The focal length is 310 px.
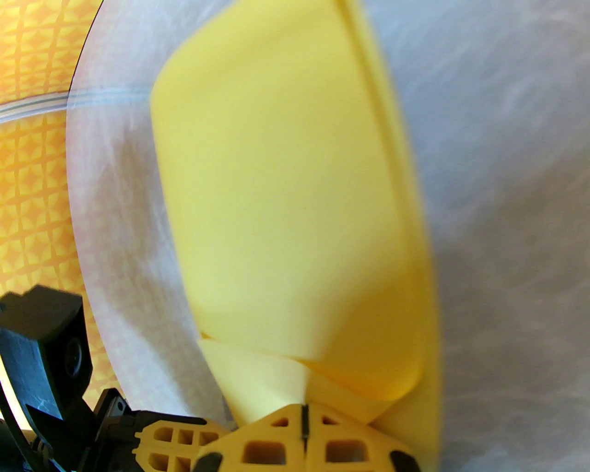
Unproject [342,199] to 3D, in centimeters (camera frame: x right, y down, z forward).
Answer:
(0.9, -1.2, 6.6)

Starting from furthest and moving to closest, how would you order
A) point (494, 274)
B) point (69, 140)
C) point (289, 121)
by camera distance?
point (69, 140)
point (289, 121)
point (494, 274)

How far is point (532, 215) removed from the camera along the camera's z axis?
0.040 meters

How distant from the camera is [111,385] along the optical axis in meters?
0.567

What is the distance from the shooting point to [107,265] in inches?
10.16

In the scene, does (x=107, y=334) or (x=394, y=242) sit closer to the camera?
(x=394, y=242)

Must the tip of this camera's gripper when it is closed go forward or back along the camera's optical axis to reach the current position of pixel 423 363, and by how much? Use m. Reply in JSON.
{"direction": "back", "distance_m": 0.029}

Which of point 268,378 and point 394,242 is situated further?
point 268,378

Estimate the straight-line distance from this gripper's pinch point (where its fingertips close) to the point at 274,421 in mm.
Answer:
17

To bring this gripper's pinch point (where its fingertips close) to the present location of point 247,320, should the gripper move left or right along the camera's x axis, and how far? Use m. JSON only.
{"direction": "left", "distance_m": 0.020}

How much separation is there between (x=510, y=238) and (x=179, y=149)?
0.111 metres

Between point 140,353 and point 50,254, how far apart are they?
45.8cm

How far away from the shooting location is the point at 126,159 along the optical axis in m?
0.159

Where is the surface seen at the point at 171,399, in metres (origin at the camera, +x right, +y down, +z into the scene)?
(-0.107, 0.122, 0.218)

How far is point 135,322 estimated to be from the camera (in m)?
0.225

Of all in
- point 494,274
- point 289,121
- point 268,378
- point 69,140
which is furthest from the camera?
point 69,140

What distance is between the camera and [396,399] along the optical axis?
6.8 centimetres

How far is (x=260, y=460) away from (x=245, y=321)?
0.048 meters

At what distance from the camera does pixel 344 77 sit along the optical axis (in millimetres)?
57

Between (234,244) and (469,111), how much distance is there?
0.076 metres

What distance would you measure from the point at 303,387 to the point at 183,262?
0.241ft

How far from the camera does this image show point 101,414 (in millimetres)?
130

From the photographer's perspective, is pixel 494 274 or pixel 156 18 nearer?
pixel 494 274

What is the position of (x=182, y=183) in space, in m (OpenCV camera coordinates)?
(-0.045, -0.027, 0.111)

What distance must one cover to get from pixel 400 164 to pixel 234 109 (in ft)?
0.175

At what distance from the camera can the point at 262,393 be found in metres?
0.108

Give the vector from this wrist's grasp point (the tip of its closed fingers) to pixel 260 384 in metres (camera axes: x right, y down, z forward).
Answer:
(-0.017, 0.000, 0.018)
